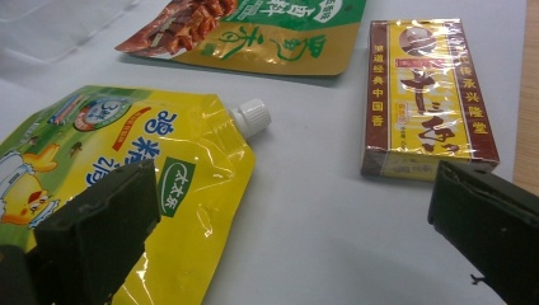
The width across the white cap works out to 0.8 in.
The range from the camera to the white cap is 6.7 in.
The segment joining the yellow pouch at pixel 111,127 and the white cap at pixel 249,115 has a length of 3.7 in.
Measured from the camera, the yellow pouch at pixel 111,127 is 7.1 in away.
